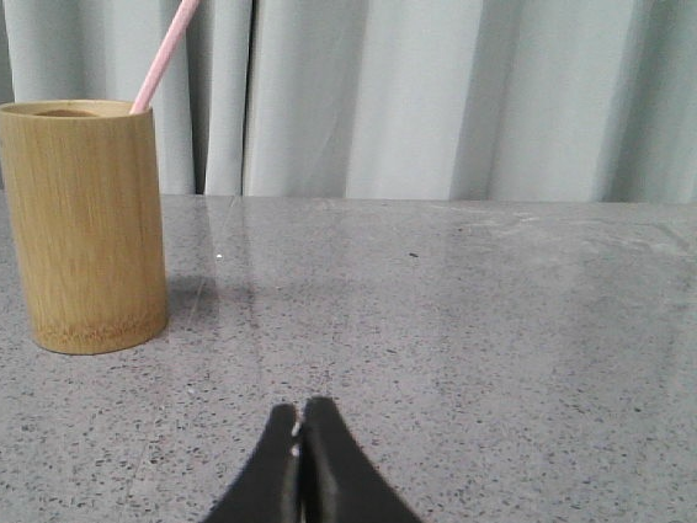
Question: Still short of the bamboo holder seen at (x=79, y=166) after the jaws advance 40 centimeters straight ahead? Return a boolean.
Answer: False

Question: how far left right up down to get on the bamboo holder
[centimetres] Just the number. Count left and down as positive.
Answer: (11.1, -1.9)

